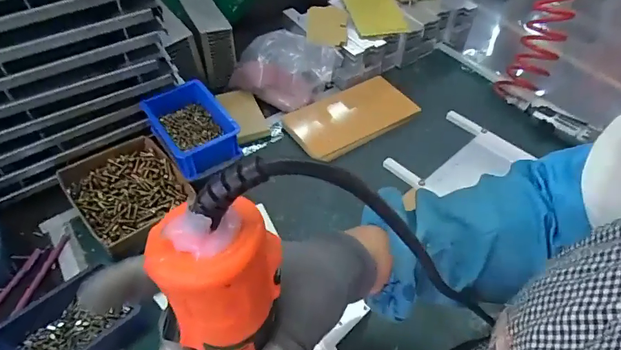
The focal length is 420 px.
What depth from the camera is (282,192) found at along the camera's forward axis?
645 mm

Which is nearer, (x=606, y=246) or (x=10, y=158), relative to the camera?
(x=606, y=246)

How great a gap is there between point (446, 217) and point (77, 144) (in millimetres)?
559

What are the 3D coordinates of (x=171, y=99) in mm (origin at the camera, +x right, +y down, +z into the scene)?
(-221, -120, 670)

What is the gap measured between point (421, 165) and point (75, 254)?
53.7cm

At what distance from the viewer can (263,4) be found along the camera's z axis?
3.127 ft

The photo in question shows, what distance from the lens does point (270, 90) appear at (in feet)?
2.531

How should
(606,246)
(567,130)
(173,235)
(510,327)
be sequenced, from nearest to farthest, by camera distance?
(173,235), (606,246), (510,327), (567,130)

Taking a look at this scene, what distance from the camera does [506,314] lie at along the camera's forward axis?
0.267 meters

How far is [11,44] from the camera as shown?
20.59 inches

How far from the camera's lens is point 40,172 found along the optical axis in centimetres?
63.1

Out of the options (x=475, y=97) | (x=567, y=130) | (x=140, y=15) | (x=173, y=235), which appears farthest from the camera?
(x=475, y=97)

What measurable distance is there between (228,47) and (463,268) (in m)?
0.615

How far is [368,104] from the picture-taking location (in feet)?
2.499

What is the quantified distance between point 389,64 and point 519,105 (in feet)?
0.850

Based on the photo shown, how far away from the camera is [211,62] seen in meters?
0.779

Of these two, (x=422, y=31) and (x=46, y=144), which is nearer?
(x=46, y=144)

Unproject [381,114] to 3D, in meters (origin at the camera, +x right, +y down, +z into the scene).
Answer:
(0.126, -0.108, 0.755)

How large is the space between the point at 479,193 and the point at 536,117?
1.600 ft

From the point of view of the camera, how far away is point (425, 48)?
0.880 metres

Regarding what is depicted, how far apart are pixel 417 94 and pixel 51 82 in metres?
0.596

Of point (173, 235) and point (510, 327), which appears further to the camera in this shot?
point (510, 327)

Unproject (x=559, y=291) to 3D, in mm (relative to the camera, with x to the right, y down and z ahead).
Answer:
(133, 62, 226)
